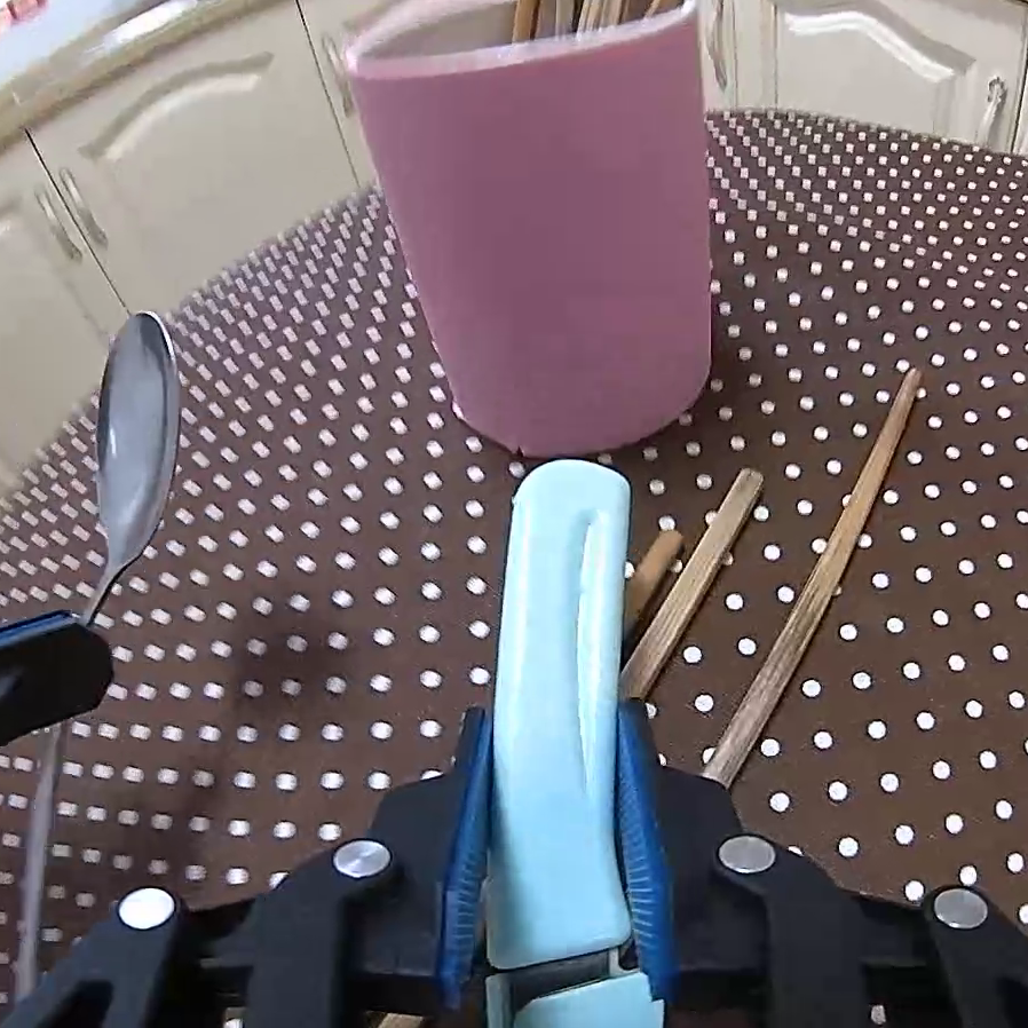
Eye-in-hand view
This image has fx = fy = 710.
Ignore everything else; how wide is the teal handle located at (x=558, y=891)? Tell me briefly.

Best guess: 20 millimetres.

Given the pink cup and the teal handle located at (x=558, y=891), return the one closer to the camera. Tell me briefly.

the teal handle

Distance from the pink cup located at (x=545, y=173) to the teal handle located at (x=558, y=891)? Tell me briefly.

Just about 129 millimetres.

